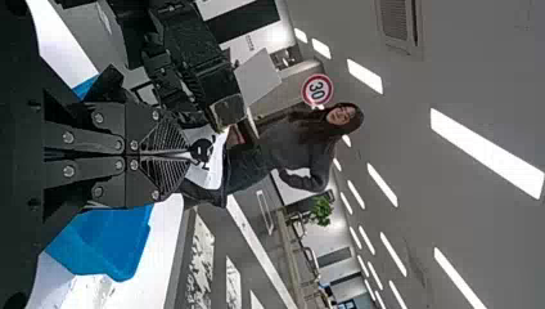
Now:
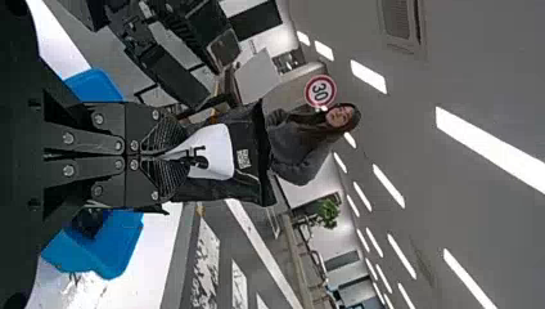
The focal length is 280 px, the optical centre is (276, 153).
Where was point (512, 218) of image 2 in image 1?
[501, 219]
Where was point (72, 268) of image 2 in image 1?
[83, 270]
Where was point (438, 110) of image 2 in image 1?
[433, 111]
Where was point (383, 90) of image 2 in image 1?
[379, 91]
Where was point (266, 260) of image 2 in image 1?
[260, 256]
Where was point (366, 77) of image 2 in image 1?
[364, 78]
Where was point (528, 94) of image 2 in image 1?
[521, 99]
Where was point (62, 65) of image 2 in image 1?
[70, 70]
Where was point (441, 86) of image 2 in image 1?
[436, 88]
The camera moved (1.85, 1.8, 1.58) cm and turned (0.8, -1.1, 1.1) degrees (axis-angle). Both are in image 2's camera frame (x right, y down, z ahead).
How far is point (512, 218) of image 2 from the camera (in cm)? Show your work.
In image 1: (501, 219)
Lens distortion: small
Corrected for the turn = (501, 219) rotated by (-0.8, 1.1, -1.1) degrees = (512, 220)
Shift in y = 220 − 218 = 2 px, too small to triangulate
Depth ≈ 252.2 cm
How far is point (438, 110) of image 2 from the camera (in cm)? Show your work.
In image 1: (433, 111)
Lens distortion: small
Corrected for the turn = (433, 111) rotated by (-0.8, 1.1, -1.1) degrees = (439, 111)
Shift in x = 439 − 438 = 1 px, too small to triangulate
Depth ≈ 286.2 cm
